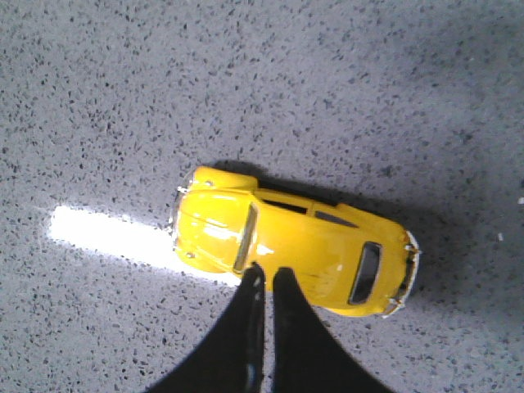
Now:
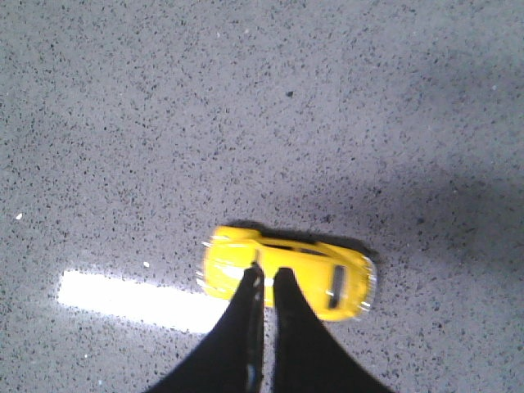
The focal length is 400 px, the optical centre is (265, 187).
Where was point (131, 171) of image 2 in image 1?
[107, 85]
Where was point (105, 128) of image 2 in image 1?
[71, 18]
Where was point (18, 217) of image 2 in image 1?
out of view
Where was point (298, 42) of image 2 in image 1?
out of view
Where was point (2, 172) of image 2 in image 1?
out of view
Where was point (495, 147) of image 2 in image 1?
out of view
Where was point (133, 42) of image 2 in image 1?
out of view
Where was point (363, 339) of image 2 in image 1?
[422, 340]
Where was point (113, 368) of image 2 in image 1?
[78, 351]
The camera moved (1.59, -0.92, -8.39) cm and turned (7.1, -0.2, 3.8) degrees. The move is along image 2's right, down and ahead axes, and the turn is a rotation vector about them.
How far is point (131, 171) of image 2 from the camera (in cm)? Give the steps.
Match in image 1: (107, 85)
Lens distortion: small
Without the rotation = (107, 85) rotated by (-7.1, 0.2, -3.8) degrees = (107, 147)
Shift in x = 107 - 131 = -24 px
Pixels from centre = 107 - 265 = -158 px
Depth = (focal length × move right - pixels from centre × move ahead) / shift = (400 × 1.59 - (-158) × (-8.39)) / (-24) = (636 - 1325.62) / (-24) = -689.62 / (-24) = 28.7 cm
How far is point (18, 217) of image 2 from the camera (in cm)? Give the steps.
Match in image 1: out of view, so can't triangulate
Depth by eye ≈ 30.5 cm
